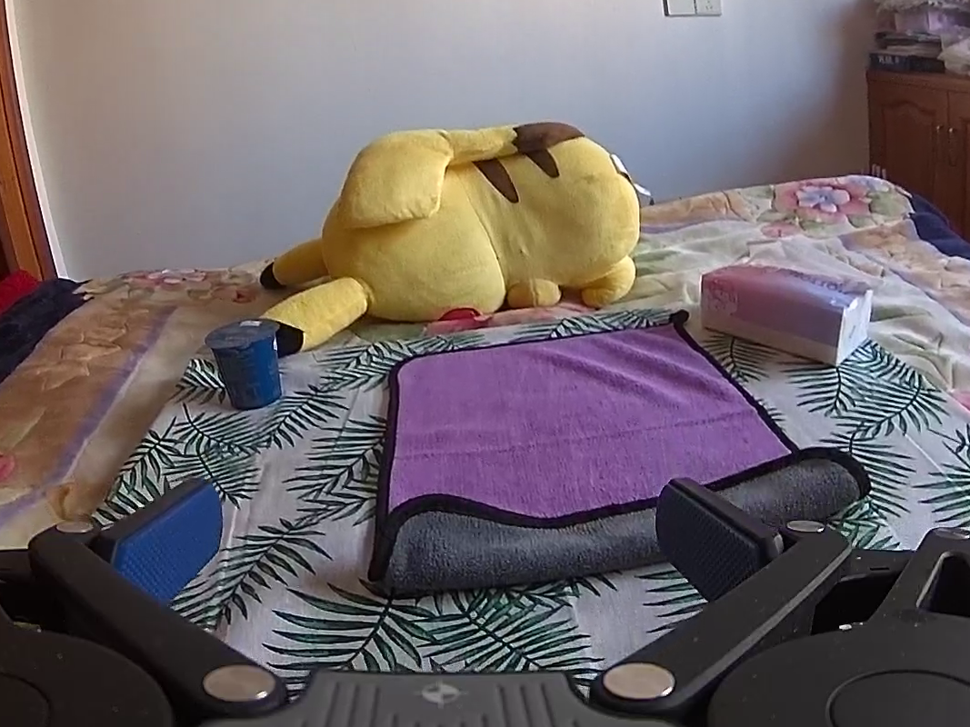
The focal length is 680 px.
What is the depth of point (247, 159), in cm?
170.4
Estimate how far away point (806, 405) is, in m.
0.464
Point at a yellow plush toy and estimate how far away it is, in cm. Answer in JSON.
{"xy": [484, 235], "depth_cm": 75.5}
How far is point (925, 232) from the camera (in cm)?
86.0
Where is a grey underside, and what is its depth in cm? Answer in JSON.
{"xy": [559, 548], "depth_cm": 34.6}
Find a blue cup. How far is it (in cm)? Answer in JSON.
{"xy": [247, 367], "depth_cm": 55.7}
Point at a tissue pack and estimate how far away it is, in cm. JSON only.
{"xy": [788, 313], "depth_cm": 53.8}
